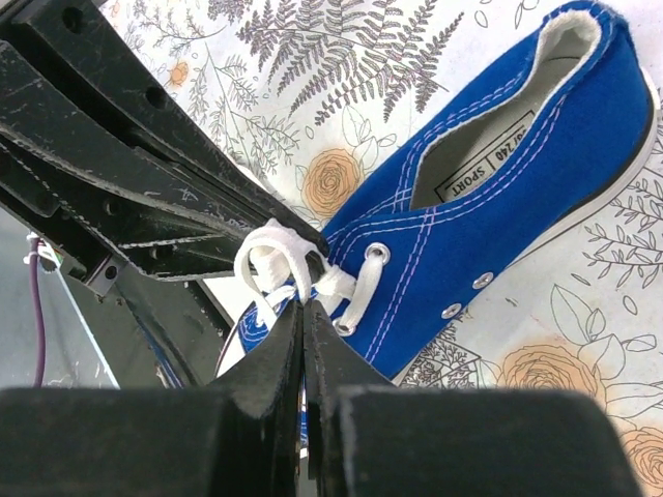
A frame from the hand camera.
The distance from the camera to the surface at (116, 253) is 182 millimeters.
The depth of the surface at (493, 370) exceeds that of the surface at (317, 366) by 114 millimeters.
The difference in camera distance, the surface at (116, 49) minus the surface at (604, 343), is -38 millimeters.
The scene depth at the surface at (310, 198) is 264 millimeters.
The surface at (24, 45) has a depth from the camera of 131 millimeters.
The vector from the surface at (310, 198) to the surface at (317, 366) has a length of 183 millimeters.
